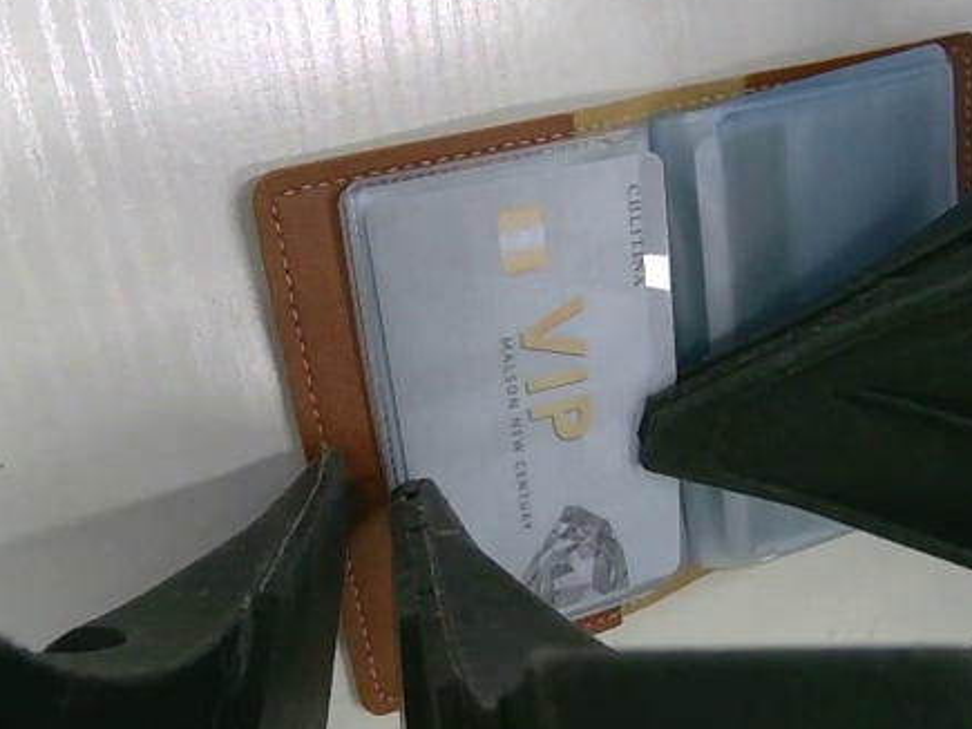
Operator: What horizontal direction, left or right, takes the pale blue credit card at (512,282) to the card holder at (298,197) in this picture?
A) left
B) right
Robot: A) left
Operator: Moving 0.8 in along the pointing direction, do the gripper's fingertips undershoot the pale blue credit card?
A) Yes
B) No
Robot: A) Yes
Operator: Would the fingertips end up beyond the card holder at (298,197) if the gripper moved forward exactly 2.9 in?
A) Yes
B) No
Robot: A) Yes
